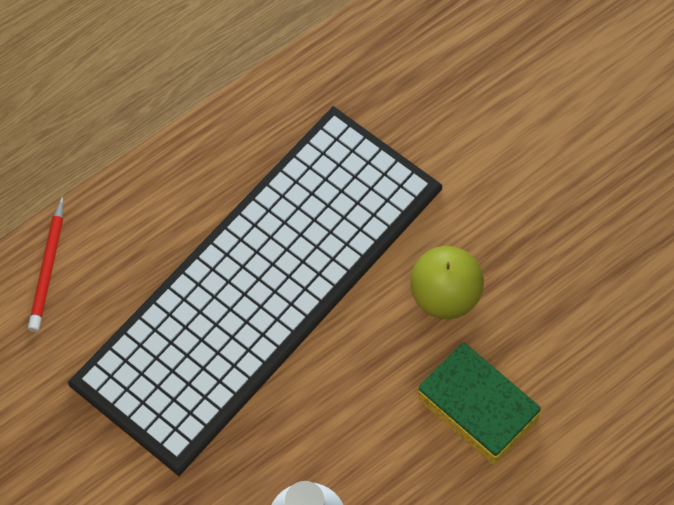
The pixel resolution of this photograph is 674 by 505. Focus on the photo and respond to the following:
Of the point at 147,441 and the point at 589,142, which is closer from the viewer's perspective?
the point at 147,441

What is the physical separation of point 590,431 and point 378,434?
0.182m

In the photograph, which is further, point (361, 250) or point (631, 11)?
point (631, 11)

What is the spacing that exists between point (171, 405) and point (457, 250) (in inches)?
11.09

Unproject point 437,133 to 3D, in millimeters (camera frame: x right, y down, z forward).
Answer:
(93, -110, 1787)

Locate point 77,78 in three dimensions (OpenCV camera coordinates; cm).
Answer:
(-37.2, -24.9, 276.2)

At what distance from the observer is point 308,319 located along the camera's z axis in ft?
5.558

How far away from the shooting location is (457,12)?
6.048 ft

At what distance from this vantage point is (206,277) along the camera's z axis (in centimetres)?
171.4

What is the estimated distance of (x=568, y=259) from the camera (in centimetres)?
172.9

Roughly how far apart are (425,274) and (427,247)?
0.246 feet

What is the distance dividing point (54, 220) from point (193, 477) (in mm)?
276

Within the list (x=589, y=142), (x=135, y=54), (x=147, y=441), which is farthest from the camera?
(x=135, y=54)

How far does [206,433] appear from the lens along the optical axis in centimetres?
165.1

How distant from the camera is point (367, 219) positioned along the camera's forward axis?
1.732m

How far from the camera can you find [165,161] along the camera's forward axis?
70.12 inches

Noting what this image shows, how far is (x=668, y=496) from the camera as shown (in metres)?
1.631
